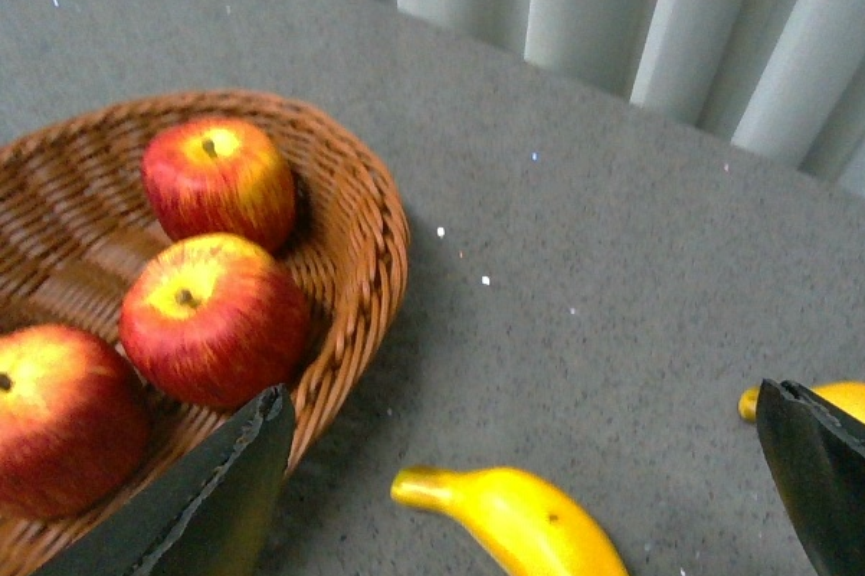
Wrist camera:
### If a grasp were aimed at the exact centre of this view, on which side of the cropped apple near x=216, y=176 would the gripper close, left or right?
right

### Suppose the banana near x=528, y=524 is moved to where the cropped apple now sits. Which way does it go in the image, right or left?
left

